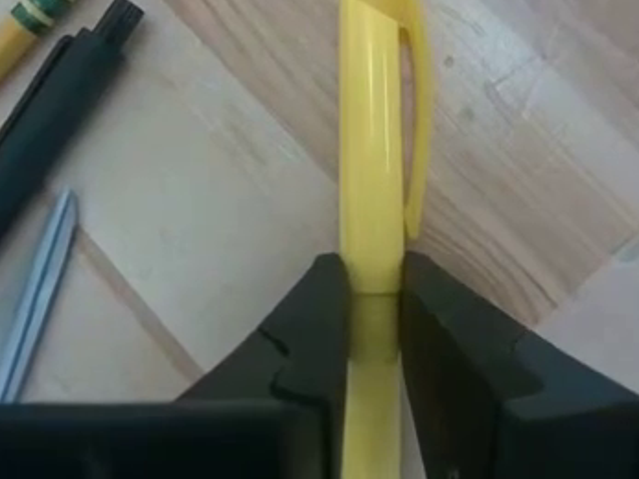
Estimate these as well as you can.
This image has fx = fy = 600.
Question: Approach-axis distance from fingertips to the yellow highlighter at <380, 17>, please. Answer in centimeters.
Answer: 1.2 cm

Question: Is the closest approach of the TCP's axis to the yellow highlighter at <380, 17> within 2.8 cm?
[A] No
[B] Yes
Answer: A

